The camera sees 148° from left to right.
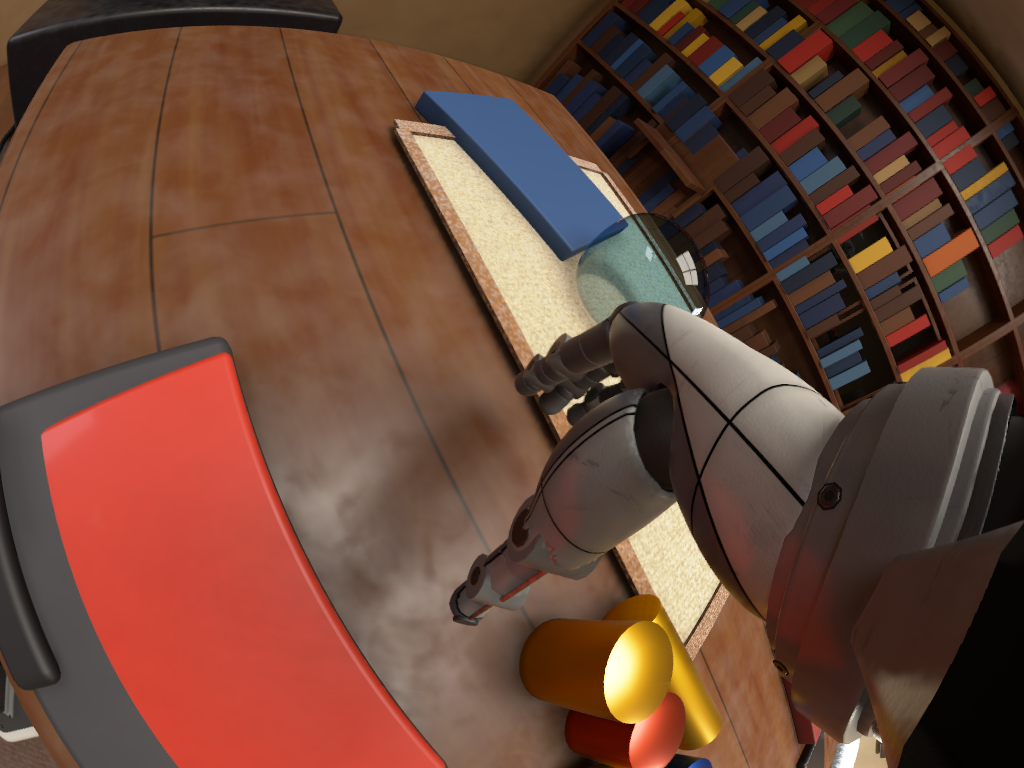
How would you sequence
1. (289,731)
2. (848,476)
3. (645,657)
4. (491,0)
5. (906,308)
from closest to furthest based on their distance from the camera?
(848,476), (289,731), (645,657), (906,308), (491,0)

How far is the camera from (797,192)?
1.66m

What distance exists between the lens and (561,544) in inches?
3.88

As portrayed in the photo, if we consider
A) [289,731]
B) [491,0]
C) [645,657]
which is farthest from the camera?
[491,0]

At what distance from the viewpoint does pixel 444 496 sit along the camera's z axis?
0.23m

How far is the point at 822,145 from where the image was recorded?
4.637 feet

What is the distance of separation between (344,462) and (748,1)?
2896mm

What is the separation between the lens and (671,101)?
1.86 meters

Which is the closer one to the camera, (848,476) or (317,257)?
(848,476)

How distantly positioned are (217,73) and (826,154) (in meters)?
2.64

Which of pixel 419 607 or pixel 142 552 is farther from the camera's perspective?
pixel 419 607

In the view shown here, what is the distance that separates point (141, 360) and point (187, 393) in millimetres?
38

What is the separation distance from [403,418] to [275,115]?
30.6 centimetres

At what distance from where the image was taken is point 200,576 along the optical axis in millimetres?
100

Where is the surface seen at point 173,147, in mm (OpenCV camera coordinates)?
(-263, -184, 188)

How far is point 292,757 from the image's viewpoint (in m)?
0.09

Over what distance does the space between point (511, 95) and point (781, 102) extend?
2.01 m

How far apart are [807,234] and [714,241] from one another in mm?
595

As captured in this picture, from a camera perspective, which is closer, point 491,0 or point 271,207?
point 271,207

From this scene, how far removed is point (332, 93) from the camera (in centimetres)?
31.1

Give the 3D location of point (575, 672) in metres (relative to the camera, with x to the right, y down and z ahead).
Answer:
(0.033, 0.149, 0.166)

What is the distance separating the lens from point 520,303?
0.32 meters

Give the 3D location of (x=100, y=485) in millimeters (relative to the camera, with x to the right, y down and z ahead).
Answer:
(-158, 39, 89)
